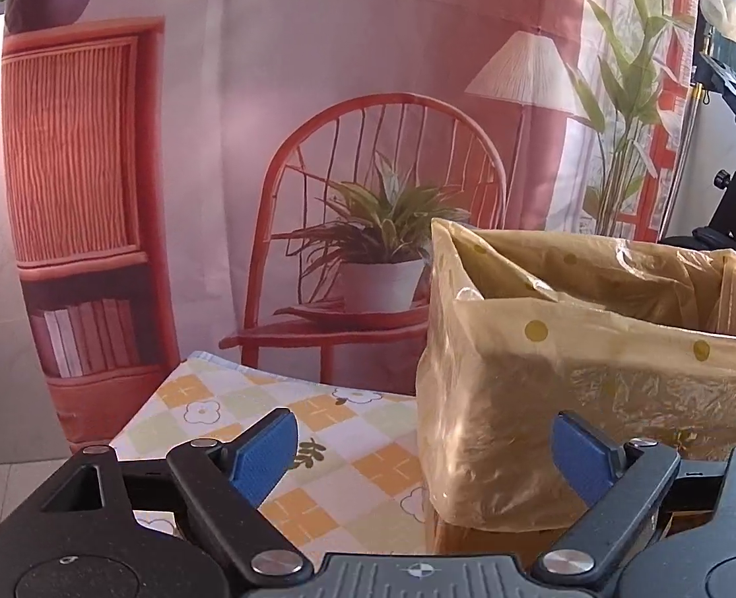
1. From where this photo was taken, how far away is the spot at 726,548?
5.1 centimeters
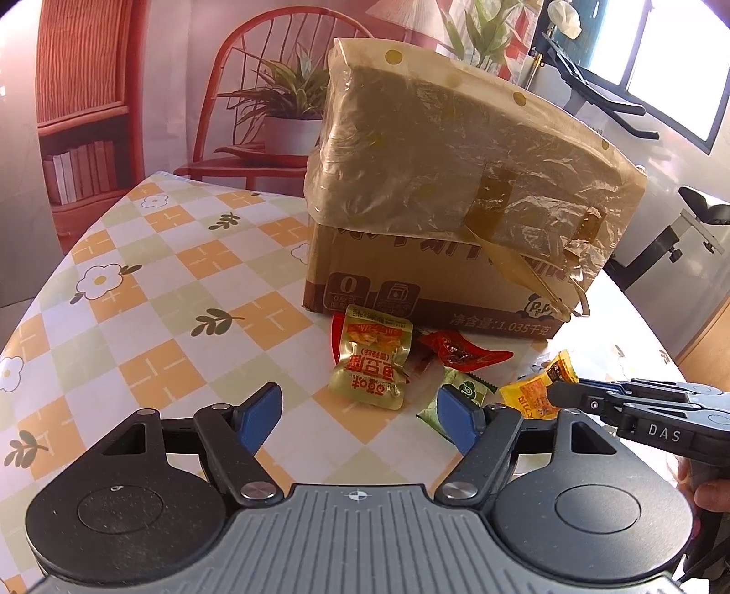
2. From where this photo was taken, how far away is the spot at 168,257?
32.4 centimeters
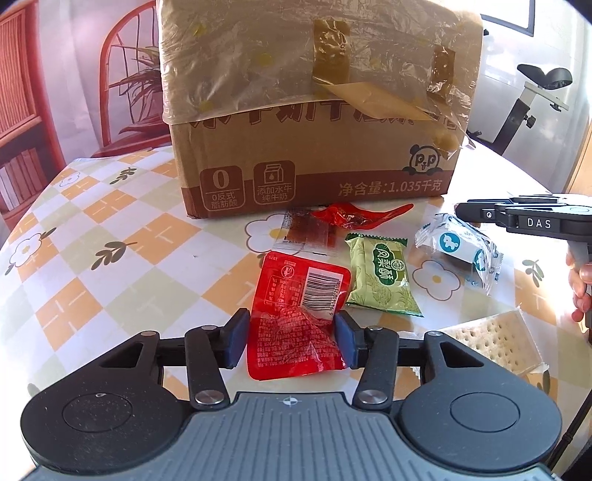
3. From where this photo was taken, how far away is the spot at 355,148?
22.6 centimeters
